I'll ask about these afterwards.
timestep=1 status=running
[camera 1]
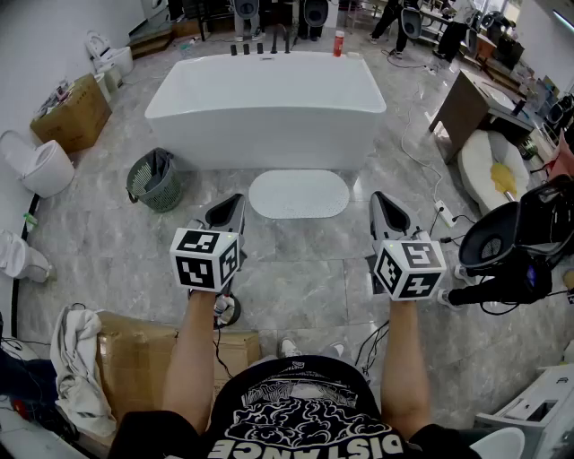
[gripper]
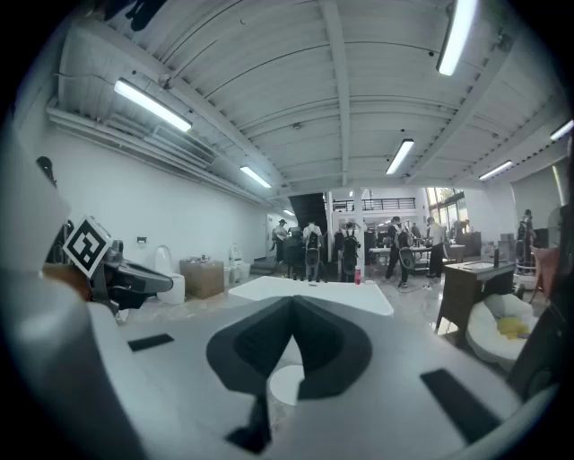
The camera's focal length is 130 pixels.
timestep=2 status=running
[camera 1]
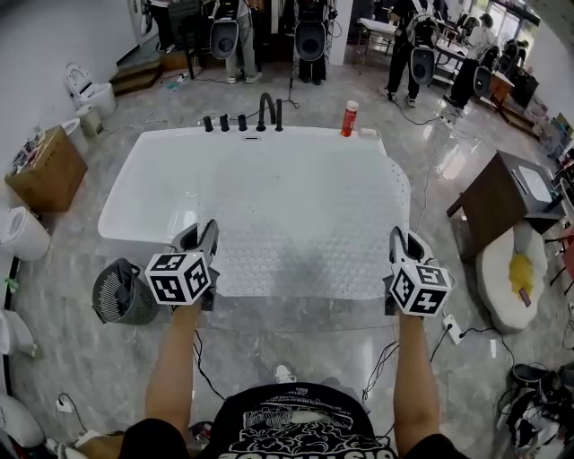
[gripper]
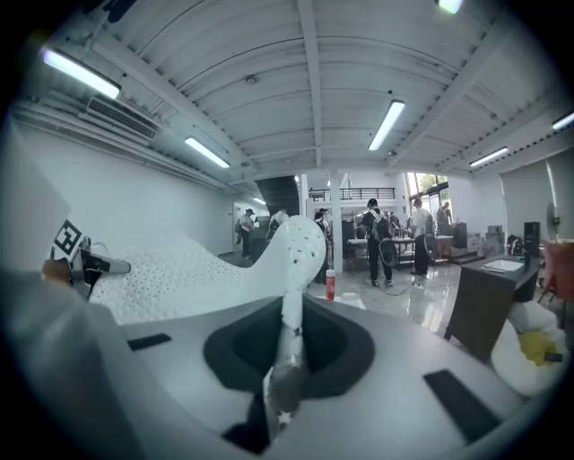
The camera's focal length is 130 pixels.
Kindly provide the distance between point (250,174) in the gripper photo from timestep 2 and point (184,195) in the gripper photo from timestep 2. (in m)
1.88 m.
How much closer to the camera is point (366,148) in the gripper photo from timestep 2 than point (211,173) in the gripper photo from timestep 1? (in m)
0.52 m.
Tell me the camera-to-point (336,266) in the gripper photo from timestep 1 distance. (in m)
3.72 m.
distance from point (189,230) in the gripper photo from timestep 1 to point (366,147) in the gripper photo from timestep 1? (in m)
4.19 m.
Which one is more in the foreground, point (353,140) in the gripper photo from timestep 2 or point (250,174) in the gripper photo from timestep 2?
Point (353,140) in the gripper photo from timestep 2.
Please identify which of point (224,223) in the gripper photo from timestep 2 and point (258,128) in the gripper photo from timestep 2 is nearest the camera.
Point (258,128) in the gripper photo from timestep 2.
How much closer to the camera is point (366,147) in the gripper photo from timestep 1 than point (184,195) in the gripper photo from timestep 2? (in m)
0.56 m.
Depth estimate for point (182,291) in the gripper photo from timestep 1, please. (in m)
1.77 m.
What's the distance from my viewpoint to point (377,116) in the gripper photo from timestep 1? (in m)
1.47 m.
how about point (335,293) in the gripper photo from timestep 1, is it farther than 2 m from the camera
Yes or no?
No.
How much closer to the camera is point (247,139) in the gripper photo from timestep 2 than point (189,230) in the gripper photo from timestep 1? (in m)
0.39 m.
